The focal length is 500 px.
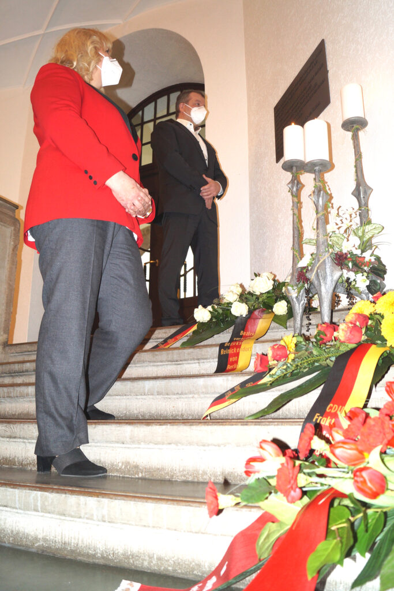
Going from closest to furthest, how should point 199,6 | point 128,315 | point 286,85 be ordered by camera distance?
point 128,315 < point 286,85 < point 199,6

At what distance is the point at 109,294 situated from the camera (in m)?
1.47

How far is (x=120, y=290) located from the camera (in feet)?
4.81

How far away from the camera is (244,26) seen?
4.20 m

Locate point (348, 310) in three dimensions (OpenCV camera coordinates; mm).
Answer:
(592, 57, 1931)

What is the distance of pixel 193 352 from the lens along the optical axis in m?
1.96

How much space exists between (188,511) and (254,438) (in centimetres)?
26

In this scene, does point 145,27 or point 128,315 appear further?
point 145,27

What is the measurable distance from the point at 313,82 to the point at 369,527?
267 centimetres

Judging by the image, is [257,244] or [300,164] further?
[257,244]

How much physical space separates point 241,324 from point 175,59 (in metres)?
3.87

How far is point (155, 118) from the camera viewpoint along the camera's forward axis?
17.2 ft

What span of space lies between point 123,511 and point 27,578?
21 centimetres

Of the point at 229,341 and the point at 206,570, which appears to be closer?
the point at 206,570

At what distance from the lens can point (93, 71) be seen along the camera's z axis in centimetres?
162

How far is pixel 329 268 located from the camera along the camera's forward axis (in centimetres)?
177

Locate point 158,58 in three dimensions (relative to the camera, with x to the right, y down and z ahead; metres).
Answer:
(-0.39, -2.39, 4.98)

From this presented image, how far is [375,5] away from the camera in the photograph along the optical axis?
217 cm

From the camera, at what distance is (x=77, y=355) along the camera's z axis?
128cm

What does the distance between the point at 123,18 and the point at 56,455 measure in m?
4.80

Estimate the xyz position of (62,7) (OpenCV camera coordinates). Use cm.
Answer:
(-132, -282, 485)

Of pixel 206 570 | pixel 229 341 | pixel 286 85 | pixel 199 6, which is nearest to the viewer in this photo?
pixel 206 570

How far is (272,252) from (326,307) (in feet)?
5.10
